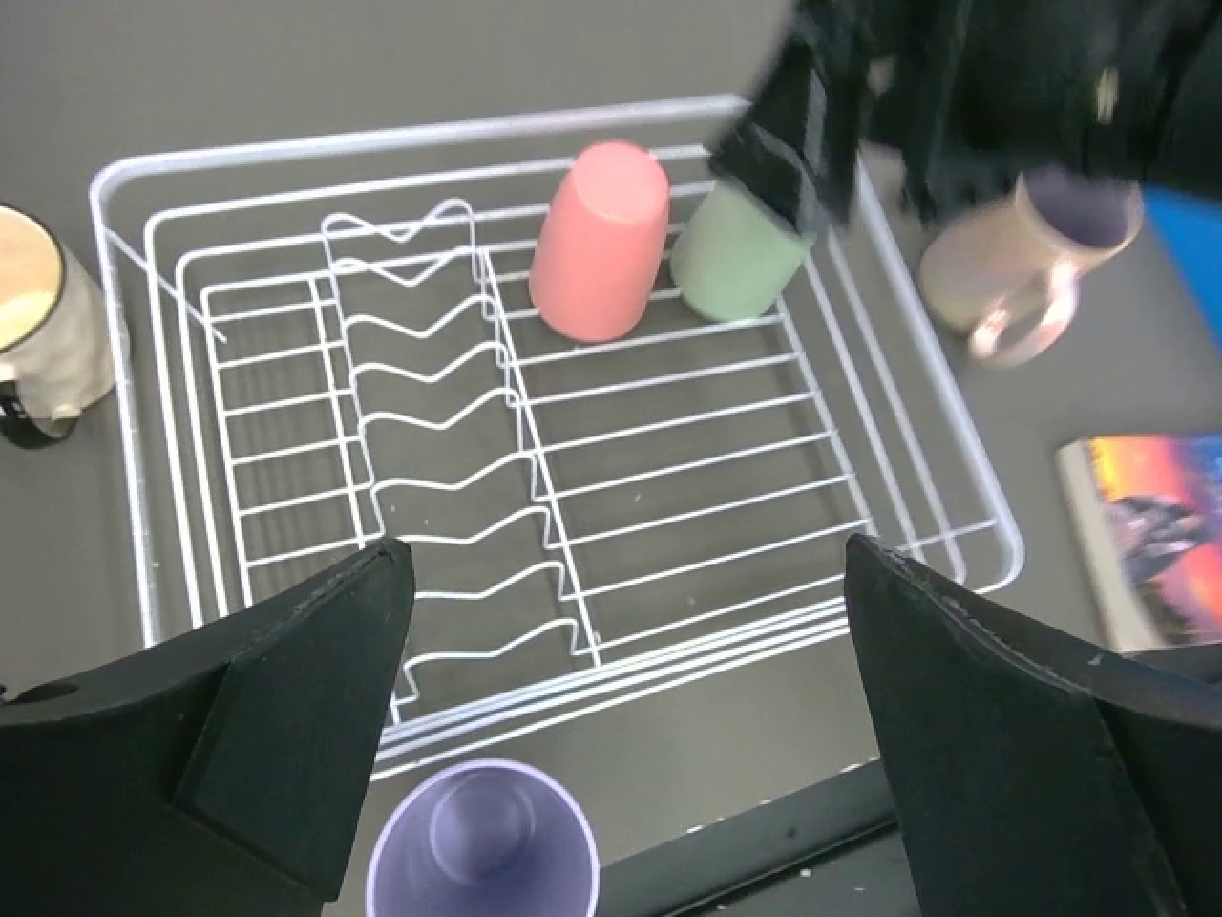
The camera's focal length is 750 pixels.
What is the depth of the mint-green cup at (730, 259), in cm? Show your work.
Physical span ~ 7.4 cm
Endpoints: (686, 228), (779, 294)
Span in the image = sqrt((779 - 686)**2 + (294 - 228)**2) = 114 px
Depth = focal length * physical span / span in the image = 750 * 7.4 / 114 = 48.7 cm
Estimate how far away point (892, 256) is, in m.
0.422
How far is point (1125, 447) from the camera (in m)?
0.521
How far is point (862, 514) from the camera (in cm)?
49.1
